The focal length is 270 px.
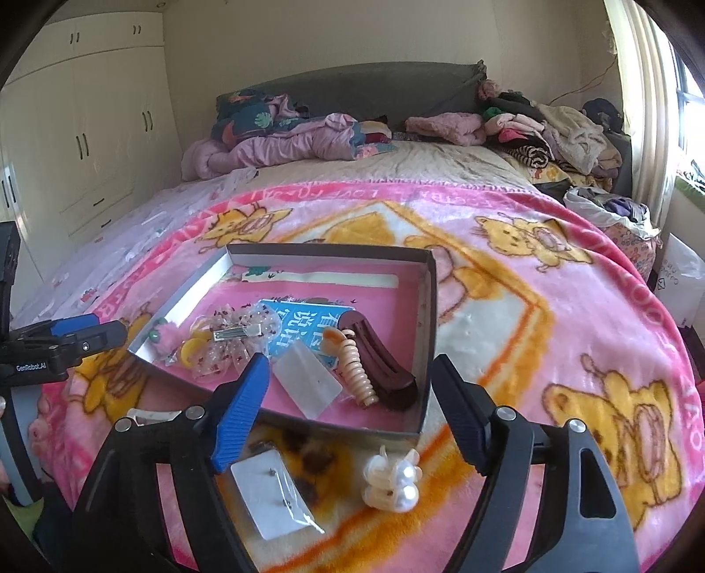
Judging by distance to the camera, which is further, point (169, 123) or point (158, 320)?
point (169, 123)

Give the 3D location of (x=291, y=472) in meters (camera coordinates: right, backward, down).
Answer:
(-0.042, -0.161, 0.133)

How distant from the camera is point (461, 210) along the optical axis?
19.98 inches

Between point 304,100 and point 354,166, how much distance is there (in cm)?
121.0

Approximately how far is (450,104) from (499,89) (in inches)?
14.97

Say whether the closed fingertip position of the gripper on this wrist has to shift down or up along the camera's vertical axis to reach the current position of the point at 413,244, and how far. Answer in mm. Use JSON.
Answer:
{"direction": "up", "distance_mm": 104}

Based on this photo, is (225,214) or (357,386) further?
(225,214)

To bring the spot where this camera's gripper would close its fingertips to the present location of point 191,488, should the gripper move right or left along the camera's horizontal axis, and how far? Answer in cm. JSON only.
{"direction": "left", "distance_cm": 3.9}

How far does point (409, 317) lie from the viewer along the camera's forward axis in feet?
0.91

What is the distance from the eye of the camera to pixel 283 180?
3.004 ft

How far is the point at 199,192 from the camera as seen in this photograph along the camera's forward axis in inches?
37.68

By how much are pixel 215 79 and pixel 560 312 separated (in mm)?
2875

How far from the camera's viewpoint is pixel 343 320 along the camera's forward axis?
10.10 inches

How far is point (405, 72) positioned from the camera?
1410 millimetres

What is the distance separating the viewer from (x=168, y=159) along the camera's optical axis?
206.1cm

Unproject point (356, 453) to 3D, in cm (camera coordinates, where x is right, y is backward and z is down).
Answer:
(0.5, -17.1, 11.9)

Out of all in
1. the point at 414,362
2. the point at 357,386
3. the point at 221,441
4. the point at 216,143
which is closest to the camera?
the point at 221,441

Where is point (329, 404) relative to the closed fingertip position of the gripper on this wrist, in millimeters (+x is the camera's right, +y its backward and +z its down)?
(-17, -61, 50)

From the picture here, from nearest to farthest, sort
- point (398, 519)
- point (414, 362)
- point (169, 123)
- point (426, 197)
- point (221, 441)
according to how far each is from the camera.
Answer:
point (221, 441) → point (398, 519) → point (414, 362) → point (426, 197) → point (169, 123)

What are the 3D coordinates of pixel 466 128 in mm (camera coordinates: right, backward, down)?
(658, -1237, -909)

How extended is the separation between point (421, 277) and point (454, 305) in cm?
5.7

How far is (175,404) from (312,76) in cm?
220.8

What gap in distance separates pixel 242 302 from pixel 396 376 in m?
0.22

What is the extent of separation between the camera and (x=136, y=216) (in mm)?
938

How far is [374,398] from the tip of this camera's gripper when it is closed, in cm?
7.9

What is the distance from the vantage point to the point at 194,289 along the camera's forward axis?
1.064 feet
